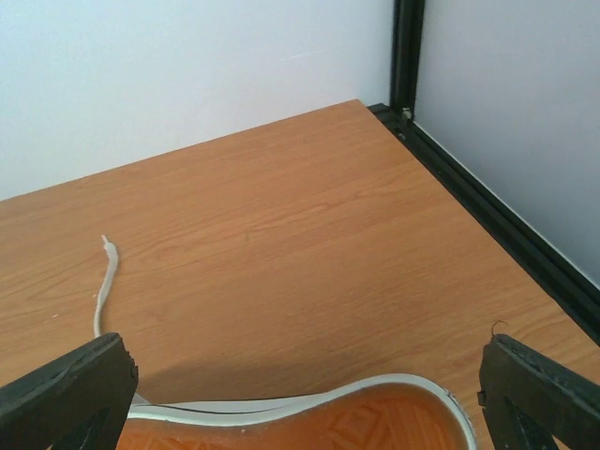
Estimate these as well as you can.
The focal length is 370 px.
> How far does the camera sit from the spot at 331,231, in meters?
The spot at 331,231 sits about 0.356 meters away.
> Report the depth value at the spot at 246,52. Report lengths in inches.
It's 17.6 inches away.
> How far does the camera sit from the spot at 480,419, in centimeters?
22.6 centimeters from the camera.
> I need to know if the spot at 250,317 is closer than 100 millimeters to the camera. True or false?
False.
